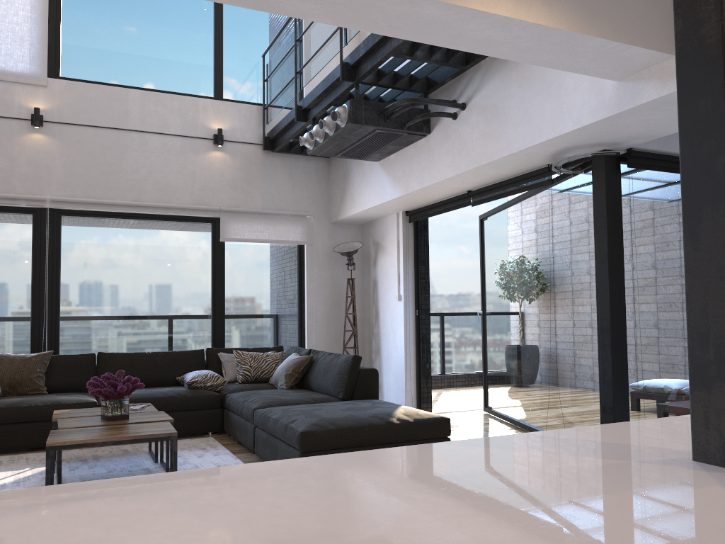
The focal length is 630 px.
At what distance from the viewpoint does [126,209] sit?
6.22m

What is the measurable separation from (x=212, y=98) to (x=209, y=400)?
10.8 ft

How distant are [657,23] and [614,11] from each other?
0.92 ft

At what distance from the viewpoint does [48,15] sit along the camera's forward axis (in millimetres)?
6063

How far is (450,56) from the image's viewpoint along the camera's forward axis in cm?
450

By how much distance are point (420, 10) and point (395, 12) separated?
4.0 inches

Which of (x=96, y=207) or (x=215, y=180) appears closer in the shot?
(x=96, y=207)

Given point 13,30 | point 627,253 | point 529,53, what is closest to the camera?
point 529,53

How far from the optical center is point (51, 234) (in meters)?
5.96

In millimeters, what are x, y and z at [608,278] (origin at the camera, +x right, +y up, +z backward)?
(1592, 19, -4062)

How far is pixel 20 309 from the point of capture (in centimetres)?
587

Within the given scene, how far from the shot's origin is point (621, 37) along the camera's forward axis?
9.50 feet

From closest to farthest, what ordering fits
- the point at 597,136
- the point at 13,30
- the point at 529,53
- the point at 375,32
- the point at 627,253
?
the point at 375,32 → the point at 529,53 → the point at 597,136 → the point at 627,253 → the point at 13,30

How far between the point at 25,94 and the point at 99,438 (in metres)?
4.07

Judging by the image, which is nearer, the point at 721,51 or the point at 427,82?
the point at 721,51

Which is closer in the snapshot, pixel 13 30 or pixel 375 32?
pixel 375 32

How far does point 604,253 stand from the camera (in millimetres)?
4092

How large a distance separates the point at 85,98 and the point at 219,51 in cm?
149

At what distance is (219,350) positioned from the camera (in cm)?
608

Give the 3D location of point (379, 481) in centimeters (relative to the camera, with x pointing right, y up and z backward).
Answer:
(3, -33, -103)

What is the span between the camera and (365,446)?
3684 millimetres

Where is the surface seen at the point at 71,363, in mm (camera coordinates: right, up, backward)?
(-2551, -714, -5509)

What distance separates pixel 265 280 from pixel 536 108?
12.4 feet
